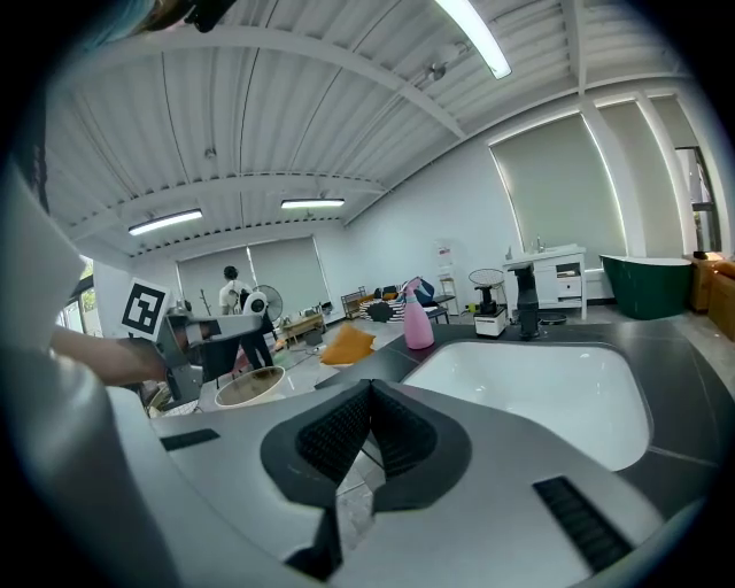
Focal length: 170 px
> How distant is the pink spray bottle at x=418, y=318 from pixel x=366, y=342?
142.4 cm.
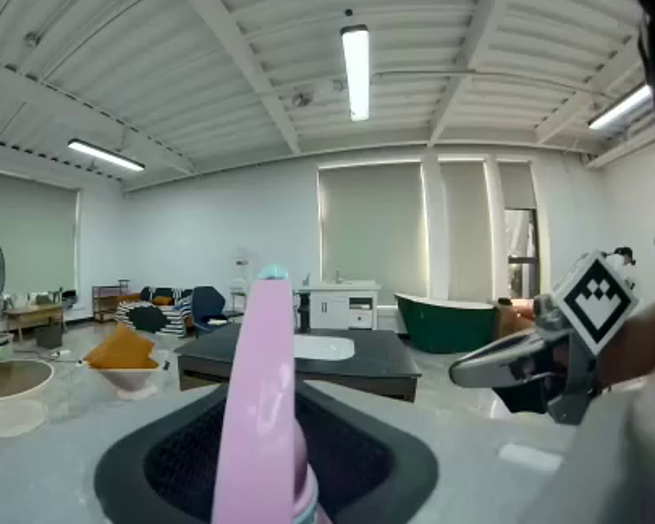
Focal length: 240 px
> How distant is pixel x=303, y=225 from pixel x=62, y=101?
355.4 cm.
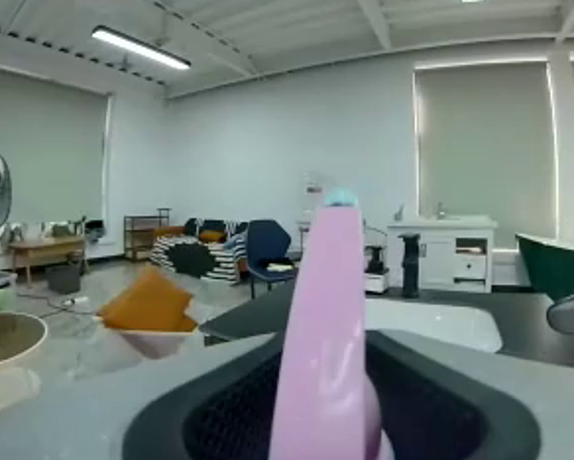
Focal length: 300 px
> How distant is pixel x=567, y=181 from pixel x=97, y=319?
468.3 cm.
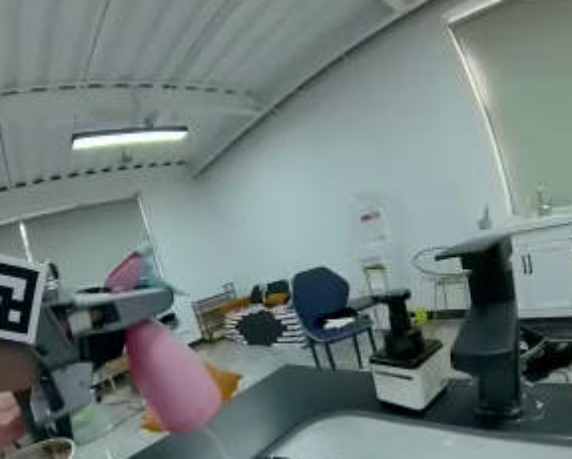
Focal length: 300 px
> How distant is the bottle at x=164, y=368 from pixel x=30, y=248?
455.5 cm.
